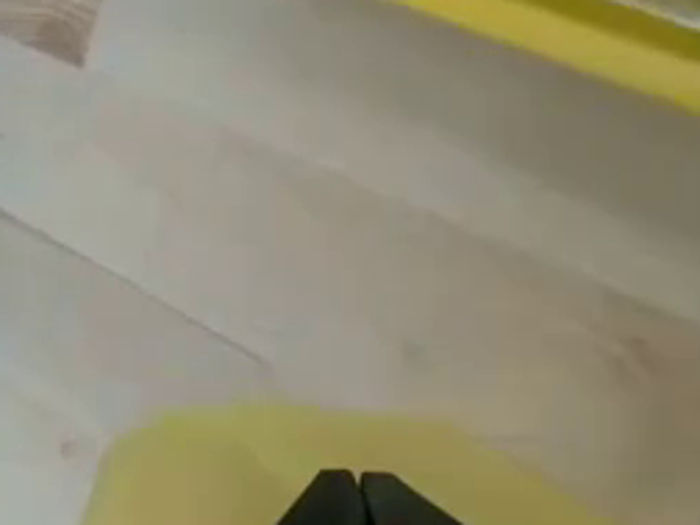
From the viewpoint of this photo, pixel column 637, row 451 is 16.2cm away.
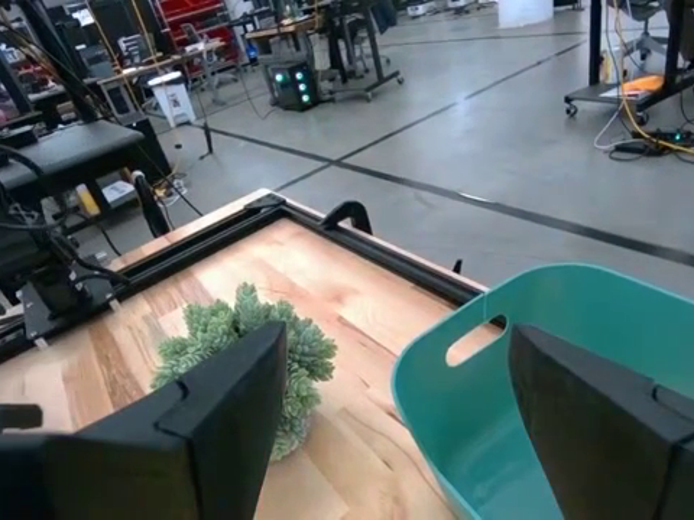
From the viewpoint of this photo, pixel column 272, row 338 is 9.5cm away.
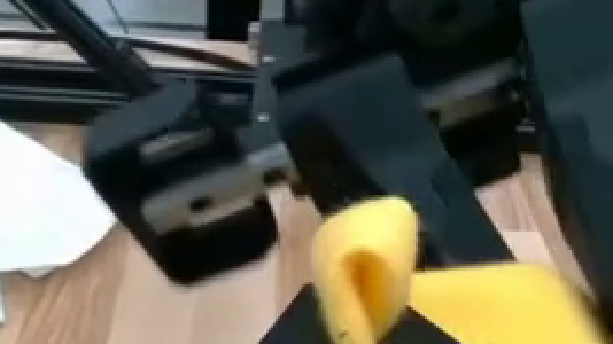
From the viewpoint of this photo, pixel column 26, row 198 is 46.1cm away.
